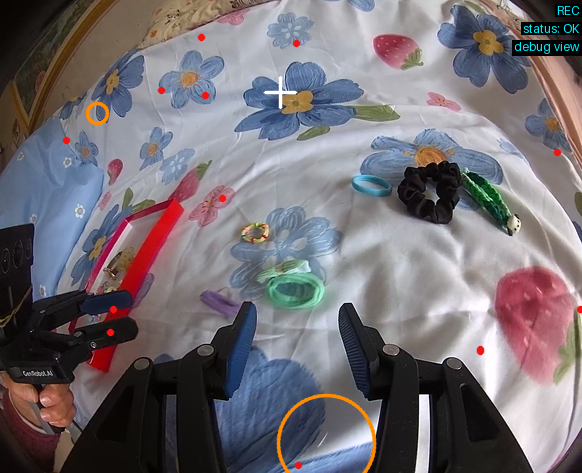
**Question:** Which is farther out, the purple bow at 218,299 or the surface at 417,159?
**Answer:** surface at 417,159

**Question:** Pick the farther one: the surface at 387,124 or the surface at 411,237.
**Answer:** surface at 387,124

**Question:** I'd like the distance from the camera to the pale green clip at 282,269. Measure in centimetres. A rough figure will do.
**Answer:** 18

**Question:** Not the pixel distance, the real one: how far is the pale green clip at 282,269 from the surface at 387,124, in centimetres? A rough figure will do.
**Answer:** 28

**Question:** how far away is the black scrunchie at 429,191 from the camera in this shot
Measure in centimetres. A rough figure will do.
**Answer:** 18

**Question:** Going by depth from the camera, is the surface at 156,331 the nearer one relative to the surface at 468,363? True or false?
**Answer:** false

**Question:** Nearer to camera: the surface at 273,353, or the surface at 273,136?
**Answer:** surface at 273,353

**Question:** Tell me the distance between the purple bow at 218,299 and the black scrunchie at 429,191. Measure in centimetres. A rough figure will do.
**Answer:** 22

